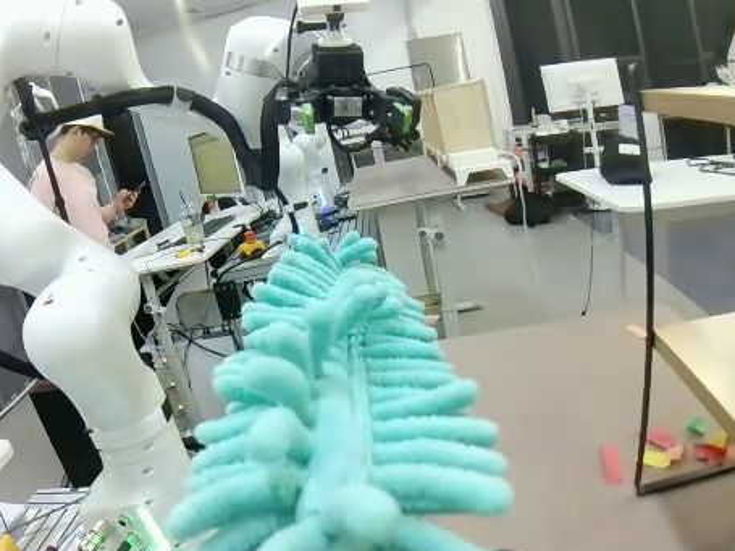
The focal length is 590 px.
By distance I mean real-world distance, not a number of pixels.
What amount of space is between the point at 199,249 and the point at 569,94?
404.2cm

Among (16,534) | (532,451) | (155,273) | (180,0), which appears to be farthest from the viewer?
(180,0)

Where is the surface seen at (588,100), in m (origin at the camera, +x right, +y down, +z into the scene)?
(2.041, -1.615, 4.937)

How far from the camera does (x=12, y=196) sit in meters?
0.570

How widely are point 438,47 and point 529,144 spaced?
5.098ft

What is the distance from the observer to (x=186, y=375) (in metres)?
2.229

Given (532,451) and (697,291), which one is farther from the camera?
(697,291)

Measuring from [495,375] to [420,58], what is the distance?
560.4cm

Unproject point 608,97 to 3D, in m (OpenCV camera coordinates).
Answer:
(2.241, -1.664, 4.928)

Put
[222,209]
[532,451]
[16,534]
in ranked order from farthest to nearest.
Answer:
1. [222,209]
2. [16,534]
3. [532,451]

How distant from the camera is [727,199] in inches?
55.51

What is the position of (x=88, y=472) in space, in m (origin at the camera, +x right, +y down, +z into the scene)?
(-1.063, 0.745, 1.950)

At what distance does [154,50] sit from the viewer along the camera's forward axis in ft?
17.370

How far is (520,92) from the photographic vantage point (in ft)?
20.103

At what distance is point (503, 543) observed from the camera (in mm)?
448

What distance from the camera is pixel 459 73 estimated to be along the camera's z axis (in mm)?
5854

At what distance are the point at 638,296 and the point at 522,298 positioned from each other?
0.650 m

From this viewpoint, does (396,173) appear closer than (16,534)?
No

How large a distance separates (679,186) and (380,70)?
4.656 metres

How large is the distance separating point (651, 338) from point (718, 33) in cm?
731.9

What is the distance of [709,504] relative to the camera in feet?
1.398

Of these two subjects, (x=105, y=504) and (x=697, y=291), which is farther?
(x=697, y=291)

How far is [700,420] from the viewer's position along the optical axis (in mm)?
539
